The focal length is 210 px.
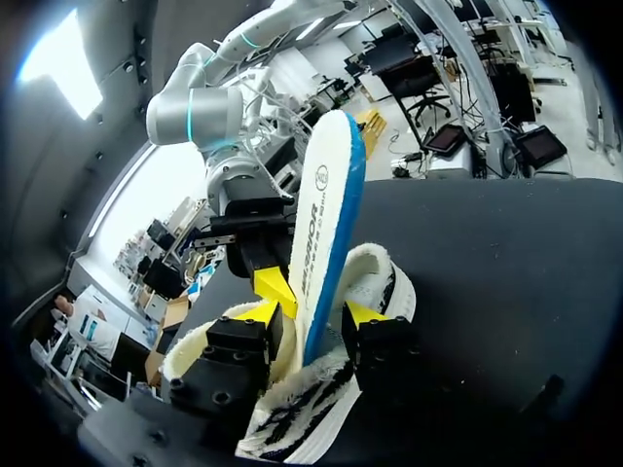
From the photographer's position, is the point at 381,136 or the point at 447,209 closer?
the point at 447,209

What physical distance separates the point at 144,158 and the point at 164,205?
3.863 ft

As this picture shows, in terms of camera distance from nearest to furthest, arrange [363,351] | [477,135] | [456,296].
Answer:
[363,351]
[456,296]
[477,135]

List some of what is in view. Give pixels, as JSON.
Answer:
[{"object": "shoe", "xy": [383, 282]}]

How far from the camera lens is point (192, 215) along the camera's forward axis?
3.879 meters

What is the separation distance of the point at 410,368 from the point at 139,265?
12.034 feet

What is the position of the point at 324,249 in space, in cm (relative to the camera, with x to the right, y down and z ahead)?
(0.5, 0.9, 8.7)

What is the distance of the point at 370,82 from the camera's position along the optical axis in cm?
302.5

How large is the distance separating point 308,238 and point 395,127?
2.624m

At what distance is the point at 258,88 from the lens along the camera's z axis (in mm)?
1083

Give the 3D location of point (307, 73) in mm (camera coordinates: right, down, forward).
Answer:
(-194, -4731, 4977)

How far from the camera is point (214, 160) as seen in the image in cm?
26.9

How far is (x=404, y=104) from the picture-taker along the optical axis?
2.348 m

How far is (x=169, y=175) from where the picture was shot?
3.595 meters

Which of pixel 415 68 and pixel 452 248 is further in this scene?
pixel 415 68

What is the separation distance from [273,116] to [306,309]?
1962mm

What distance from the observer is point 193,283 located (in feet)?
3.994

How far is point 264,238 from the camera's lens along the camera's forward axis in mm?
188
